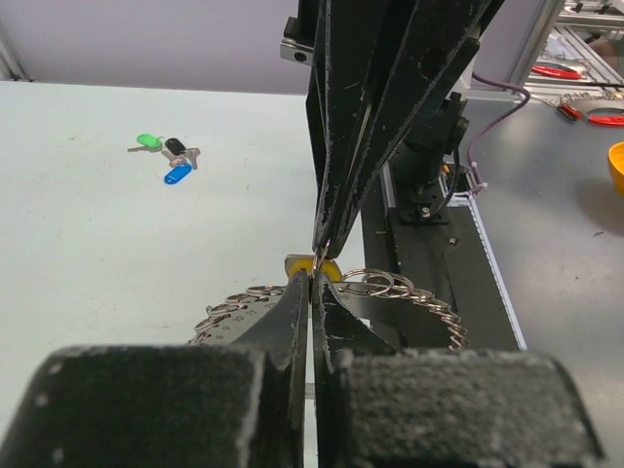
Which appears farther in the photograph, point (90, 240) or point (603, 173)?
point (603, 173)

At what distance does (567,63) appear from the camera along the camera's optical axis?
0.887 meters

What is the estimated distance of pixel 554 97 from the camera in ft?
2.530

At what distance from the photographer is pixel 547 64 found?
87.5 cm

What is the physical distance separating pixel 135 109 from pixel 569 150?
77.4cm

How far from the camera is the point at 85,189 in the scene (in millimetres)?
543

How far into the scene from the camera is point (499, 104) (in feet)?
2.462

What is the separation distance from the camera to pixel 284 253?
0.483 metres

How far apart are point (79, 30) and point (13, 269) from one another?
1.723ft

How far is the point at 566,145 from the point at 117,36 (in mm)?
863

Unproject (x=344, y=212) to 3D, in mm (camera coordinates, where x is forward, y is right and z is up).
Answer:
(149, 11, 10)

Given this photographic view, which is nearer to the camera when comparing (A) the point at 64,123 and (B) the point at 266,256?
(B) the point at 266,256

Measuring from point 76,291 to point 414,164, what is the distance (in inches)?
18.04

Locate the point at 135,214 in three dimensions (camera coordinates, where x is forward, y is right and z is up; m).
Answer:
(0.516, -0.246, 0.032)

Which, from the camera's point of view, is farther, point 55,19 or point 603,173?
point 55,19

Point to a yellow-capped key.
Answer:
(297, 264)

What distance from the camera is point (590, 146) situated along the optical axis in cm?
67.0

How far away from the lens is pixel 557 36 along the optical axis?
3.254 ft
